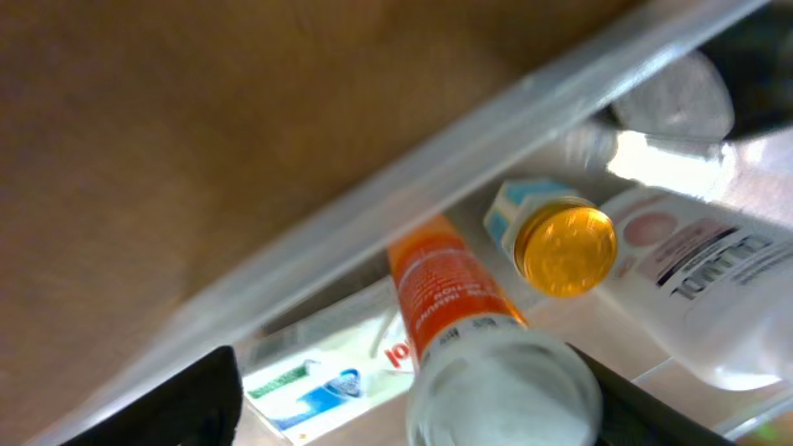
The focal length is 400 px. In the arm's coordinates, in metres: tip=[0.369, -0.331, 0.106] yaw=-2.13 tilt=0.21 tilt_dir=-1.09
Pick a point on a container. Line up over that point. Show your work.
Container: pixel (549, 228)
Where the gripper would land: (373, 228)
Gap right in the picture ≈ 0.065 m
Gap up in the picture ≈ 0.016 m
Picture right, in the arm's axes = (cos(yaw), sin(yaw)) = (cos(-2.13), sin(-2.13)) = (-0.531, -0.848)
Picture up, in the arm's axes = (-sin(yaw), cos(yaw)) = (0.848, -0.531)
Move = gap right × picture right + gap up × picture up = 0.065 × (-0.531, -0.848) + 0.016 × (0.848, -0.531) = (-0.021, -0.064) m
Goal = tip + move = (0.369, -0.331) + (-0.021, -0.064) = (0.348, -0.395) m
Length of the move = √((-0.021)² + (-0.064)²) = 0.067 m
Lined up before moving (within 0.02 m)? 0.067 ≥ 0.02, so no
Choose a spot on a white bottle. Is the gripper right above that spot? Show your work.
White bottle: pixel (700, 276)
Where the gripper would land: (373, 228)
Gap right in the picture ≈ 0.113 m
Gap up in the picture ≈ 0.002 m
Picture right, in the arm's axes = (cos(yaw), sin(yaw)) = (cos(-2.13), sin(-2.13)) = (-0.531, -0.848)
Picture up, in the arm's axes = (-sin(yaw), cos(yaw)) = (0.848, -0.531)
Move = gap right × picture right + gap up × picture up = 0.113 × (-0.531, -0.848) + 0.002 × (0.848, -0.531) = (-0.058, -0.097) m
Goal = tip + move = (0.369, -0.331) + (-0.058, -0.097) = (0.311, -0.428) m
Length of the move = √((-0.058)² + (-0.097)²) = 0.113 m
Lined up (within 0.02 m)? 0.113 ≥ 0.02, so no
